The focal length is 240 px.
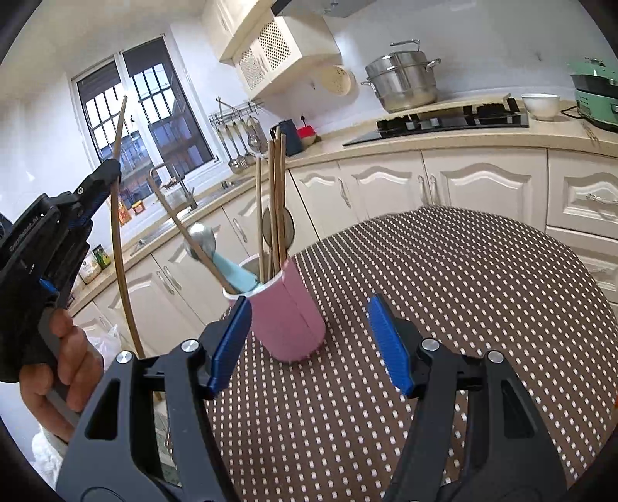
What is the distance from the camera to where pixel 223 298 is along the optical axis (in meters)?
1.172

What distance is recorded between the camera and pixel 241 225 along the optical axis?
3.905 feet

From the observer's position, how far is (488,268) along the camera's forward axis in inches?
9.47

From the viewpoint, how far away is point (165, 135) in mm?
1400

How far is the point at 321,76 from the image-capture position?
53.51 inches

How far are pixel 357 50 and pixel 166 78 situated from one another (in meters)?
1.427

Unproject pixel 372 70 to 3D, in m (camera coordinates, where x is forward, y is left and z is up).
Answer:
(0.764, -0.254, 0.680)

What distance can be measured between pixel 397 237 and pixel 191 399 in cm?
39.1

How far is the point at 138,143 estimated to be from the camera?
1296 mm

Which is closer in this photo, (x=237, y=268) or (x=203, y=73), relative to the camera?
(x=237, y=268)

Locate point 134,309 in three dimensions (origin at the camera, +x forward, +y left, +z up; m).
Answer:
(0.893, 0.857, -0.345)

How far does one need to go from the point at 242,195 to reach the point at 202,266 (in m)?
0.410

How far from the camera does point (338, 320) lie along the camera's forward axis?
28.8cm

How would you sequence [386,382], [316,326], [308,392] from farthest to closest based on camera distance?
[316,326] > [308,392] > [386,382]

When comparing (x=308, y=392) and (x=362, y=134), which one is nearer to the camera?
(x=308, y=392)

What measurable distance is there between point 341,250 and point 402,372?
0.362m

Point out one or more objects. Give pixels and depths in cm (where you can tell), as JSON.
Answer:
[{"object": "rail", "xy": [237, 113], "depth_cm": 158.5}, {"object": "black hob", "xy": [452, 120], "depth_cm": 63.7}, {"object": "green appliance", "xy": [595, 93]}]

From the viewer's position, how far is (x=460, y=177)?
0.588 meters
